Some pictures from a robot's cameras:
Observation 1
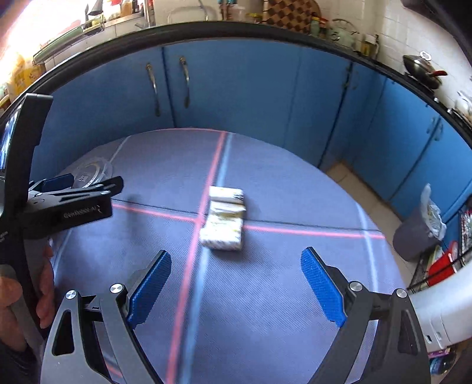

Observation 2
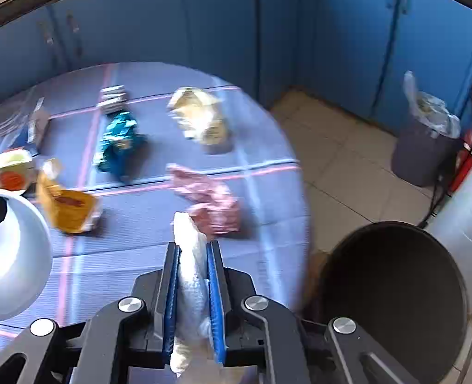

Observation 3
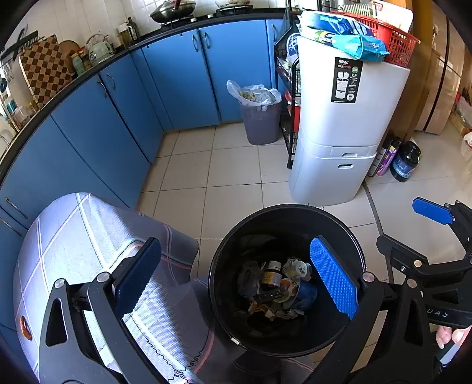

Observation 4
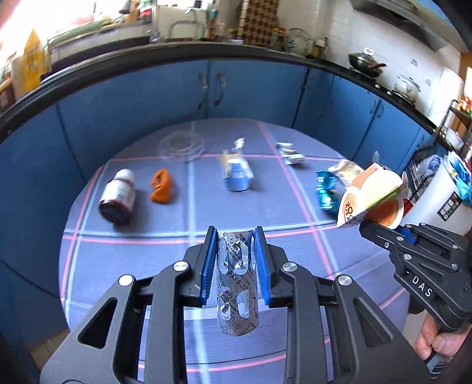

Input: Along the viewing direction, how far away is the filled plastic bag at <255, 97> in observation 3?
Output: 914mm
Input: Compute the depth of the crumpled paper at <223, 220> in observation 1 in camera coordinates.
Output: 150mm
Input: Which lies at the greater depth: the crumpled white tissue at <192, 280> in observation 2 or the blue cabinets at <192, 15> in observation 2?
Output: The blue cabinets
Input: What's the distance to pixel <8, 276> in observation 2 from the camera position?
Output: 137mm
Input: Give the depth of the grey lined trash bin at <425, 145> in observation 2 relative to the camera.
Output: 914mm
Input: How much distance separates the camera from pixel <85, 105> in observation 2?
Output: 364mm
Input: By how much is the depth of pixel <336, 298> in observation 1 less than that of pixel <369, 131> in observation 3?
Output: 394mm
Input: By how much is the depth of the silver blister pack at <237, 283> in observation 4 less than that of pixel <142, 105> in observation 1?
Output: 178mm
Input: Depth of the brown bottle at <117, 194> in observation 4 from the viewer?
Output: 182mm
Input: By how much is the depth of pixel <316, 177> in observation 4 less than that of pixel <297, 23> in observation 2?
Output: 856mm
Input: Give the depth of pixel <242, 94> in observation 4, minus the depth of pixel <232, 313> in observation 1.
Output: 444mm
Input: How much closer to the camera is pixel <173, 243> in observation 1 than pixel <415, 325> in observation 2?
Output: 190mm
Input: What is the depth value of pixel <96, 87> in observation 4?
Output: 220mm
